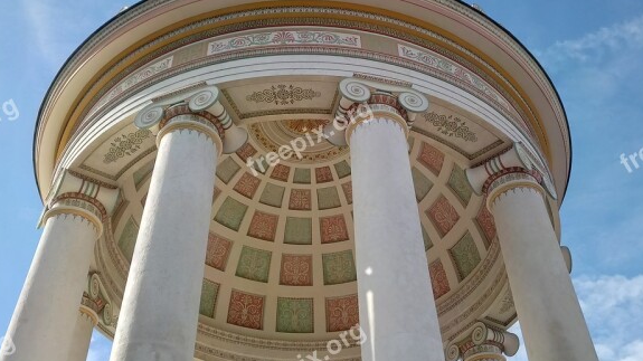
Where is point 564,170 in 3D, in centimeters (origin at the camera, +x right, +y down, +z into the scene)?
(822, -34, 2218)

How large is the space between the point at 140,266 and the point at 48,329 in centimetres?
419

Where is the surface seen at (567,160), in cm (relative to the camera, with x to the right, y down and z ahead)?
(829, -68, 2205)

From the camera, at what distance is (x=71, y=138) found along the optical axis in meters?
19.9

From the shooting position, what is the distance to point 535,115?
20.9m

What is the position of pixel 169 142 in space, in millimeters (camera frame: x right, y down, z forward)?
(-3479, -871, 15146)

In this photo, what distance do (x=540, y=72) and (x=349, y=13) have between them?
6736 millimetres

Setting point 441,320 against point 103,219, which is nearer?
point 103,219

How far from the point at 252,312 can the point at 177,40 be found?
12.9 m

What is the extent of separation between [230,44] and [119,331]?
8551 mm

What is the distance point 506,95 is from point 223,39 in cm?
855

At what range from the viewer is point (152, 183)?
14389mm

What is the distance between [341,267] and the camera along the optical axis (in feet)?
92.7

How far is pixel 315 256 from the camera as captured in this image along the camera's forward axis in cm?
2826

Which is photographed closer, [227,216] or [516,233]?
[516,233]

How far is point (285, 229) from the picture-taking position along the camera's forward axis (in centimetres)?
2801

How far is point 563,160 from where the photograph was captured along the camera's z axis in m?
22.0

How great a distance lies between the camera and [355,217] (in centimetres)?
1377

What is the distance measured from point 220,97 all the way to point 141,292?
575cm

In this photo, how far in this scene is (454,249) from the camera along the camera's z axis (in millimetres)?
25025
